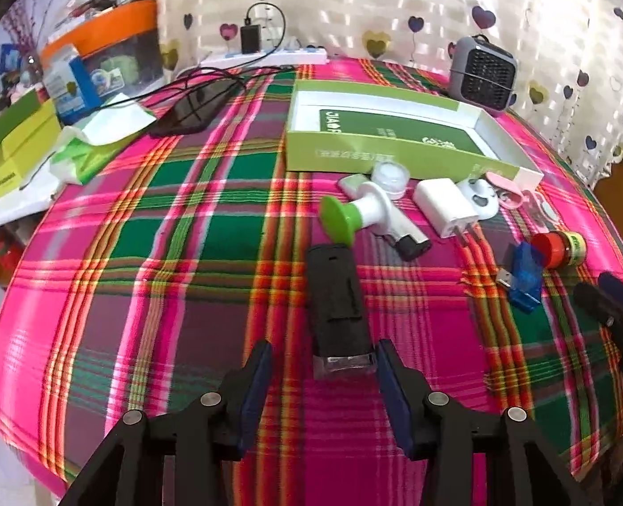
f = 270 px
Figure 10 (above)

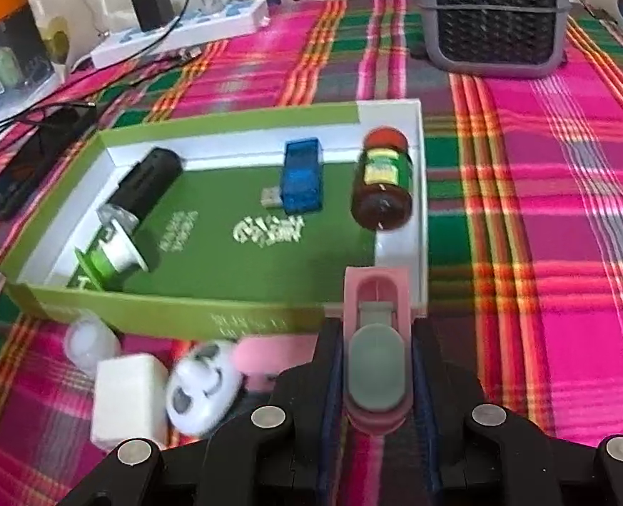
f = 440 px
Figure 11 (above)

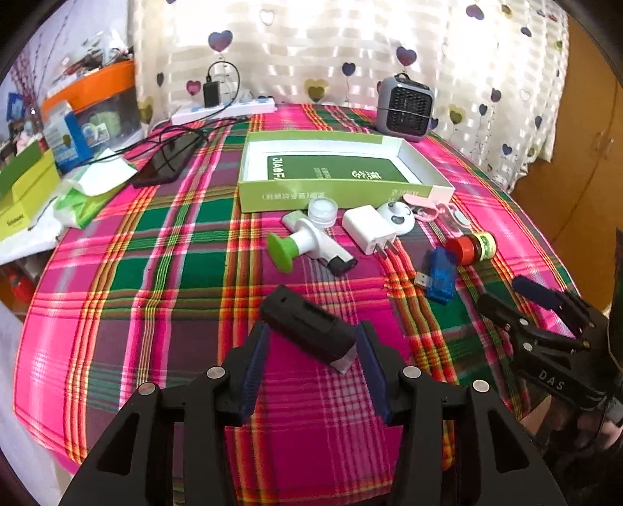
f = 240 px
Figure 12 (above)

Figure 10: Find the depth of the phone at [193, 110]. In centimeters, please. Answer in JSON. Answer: {"estimate_cm": 27.9}
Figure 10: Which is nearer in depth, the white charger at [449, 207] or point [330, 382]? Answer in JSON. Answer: {"estimate": "point [330, 382]"}
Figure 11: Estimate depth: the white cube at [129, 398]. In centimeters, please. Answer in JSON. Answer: {"estimate_cm": 16.7}
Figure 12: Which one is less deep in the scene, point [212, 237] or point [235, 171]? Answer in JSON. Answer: {"estimate": "point [212, 237]"}
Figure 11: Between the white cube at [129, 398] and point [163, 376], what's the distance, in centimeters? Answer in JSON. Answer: {"estimate_cm": 1.9}
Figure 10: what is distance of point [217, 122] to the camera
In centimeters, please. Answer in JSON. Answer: {"estimate_cm": 27.0}
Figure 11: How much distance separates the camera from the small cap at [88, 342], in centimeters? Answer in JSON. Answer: {"estimate_cm": 19.3}
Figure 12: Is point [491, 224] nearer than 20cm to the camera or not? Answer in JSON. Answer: {"estimate": false}
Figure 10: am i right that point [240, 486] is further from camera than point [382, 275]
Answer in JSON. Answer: {"estimate": false}
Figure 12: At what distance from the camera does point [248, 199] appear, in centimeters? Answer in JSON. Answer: {"estimate_cm": 21.0}
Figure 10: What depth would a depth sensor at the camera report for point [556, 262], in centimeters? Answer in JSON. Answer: {"estimate_cm": 14.0}
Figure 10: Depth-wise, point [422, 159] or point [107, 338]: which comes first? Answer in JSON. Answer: {"estimate": "point [107, 338]"}
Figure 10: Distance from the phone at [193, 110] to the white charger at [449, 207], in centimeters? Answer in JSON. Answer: {"estimate_cm": 29.9}
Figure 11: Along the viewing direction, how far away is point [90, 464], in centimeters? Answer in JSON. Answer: {"estimate_cm": 16.8}
